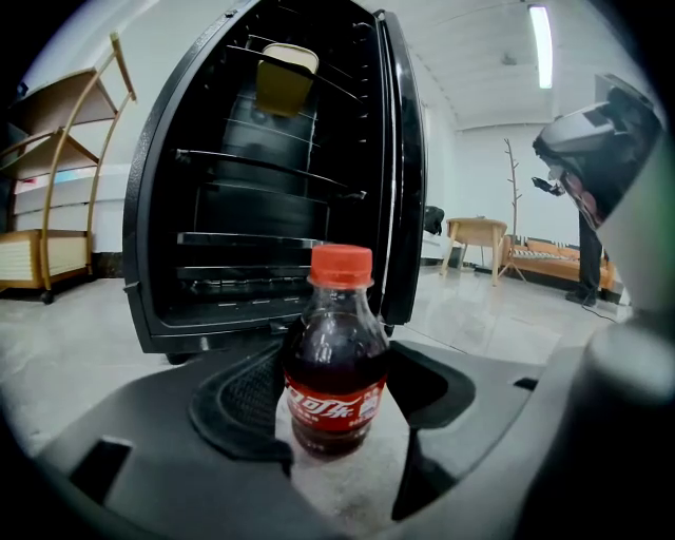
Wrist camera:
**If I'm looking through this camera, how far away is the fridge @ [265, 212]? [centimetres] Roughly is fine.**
Its depth is about 32 centimetres.

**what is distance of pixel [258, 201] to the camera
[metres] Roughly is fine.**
Around 0.31 metres.

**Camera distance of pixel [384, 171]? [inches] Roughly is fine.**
Around 10 inches.

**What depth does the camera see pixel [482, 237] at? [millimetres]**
Its depth is about 933 millimetres.

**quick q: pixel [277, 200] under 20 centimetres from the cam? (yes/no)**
no

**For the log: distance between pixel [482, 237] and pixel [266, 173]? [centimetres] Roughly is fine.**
Roughly 142 centimetres in a straight line.

